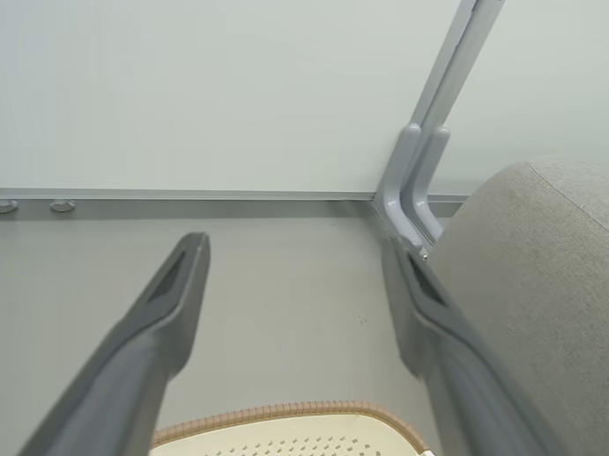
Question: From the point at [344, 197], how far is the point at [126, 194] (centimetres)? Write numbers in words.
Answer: Thirty-nine centimetres.

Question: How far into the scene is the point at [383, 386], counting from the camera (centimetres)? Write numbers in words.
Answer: Fifty-nine centimetres.

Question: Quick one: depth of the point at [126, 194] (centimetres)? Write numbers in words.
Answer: Sixty-six centimetres.

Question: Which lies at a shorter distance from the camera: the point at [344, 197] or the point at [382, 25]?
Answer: The point at [382, 25].

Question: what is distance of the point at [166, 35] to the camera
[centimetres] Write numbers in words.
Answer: Fifty-three centimetres.

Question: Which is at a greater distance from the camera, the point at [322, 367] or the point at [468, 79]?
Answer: The point at [468, 79].

